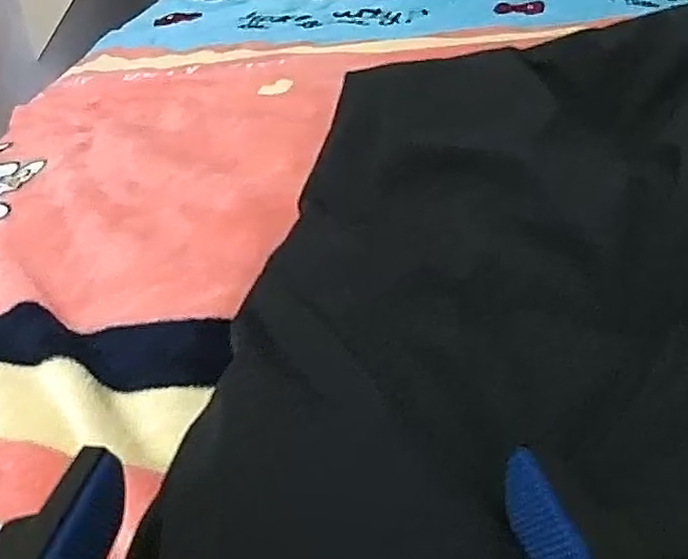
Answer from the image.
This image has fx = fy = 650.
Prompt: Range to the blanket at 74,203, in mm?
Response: 401

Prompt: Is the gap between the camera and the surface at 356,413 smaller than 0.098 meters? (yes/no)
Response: no

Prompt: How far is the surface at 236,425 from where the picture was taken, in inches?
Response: 5.7

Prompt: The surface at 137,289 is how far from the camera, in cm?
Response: 30.5

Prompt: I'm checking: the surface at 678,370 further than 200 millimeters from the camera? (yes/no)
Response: no

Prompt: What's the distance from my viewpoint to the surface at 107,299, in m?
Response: 0.301

